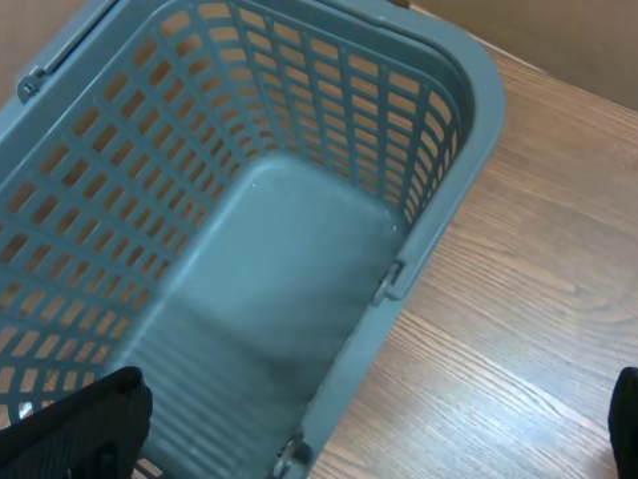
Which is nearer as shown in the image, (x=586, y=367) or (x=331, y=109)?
(x=331, y=109)

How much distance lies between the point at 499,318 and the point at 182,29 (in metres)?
0.408

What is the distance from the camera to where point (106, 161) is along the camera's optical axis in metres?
0.313

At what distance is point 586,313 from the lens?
0.451 meters

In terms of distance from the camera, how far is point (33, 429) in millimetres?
68

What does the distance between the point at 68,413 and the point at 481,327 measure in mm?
459

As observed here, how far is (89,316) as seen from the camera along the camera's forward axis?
409mm

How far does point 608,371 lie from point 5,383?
1.896 ft

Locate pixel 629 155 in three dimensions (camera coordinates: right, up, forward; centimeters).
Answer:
(38.8, 10.6, 50.1)

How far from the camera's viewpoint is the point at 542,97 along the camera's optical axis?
1.796 ft

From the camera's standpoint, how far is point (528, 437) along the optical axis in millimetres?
425

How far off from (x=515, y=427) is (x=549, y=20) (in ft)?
1.586

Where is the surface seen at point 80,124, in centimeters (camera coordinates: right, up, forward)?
(-15.0, 7.3, 28.8)

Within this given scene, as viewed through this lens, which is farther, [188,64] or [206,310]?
[206,310]

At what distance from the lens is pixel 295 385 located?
0.433m

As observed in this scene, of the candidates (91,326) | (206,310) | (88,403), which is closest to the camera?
(88,403)

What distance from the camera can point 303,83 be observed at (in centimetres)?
34.6

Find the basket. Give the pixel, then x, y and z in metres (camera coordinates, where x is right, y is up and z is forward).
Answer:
[467, 92], at (0.077, 0.077, 0.218)
